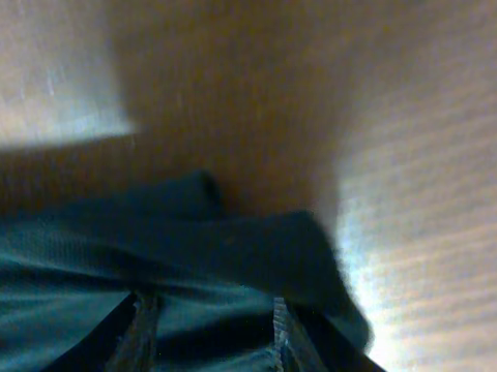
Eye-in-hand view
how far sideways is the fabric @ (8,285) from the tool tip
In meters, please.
0.055 m to the left
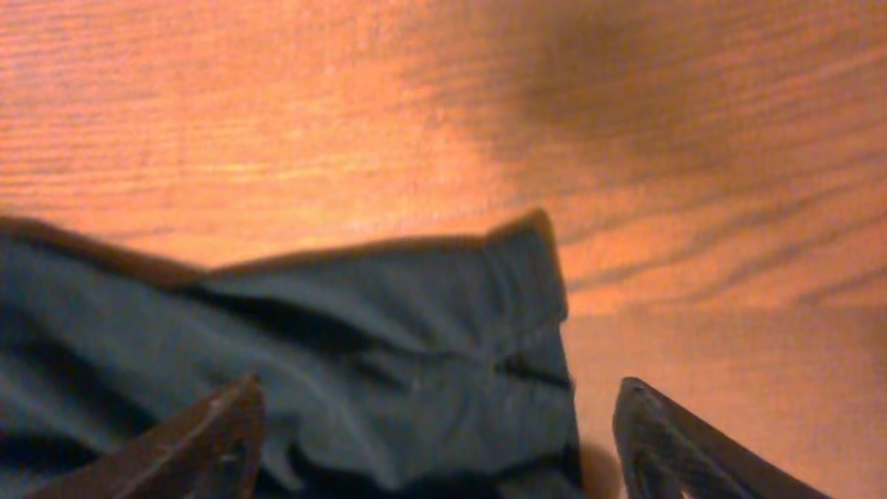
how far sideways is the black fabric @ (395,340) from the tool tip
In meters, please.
0.024 m to the left
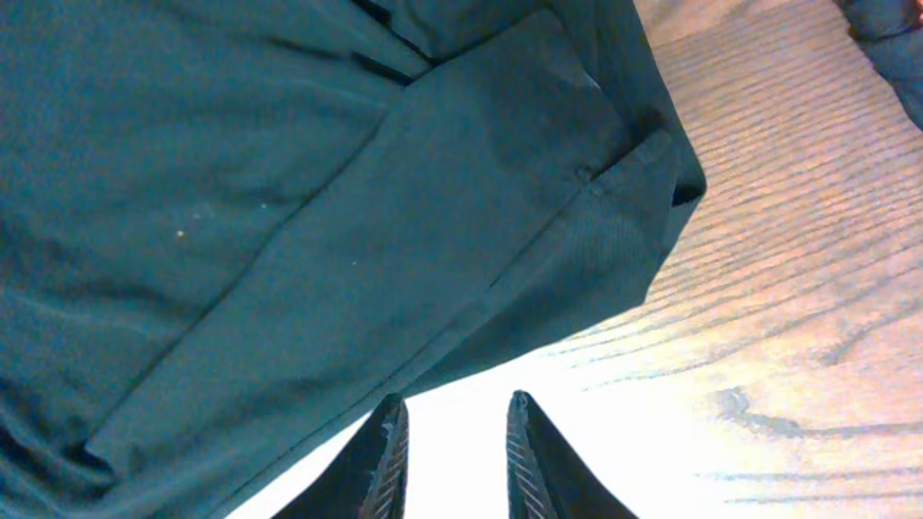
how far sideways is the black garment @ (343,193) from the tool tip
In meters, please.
0.063 m to the left
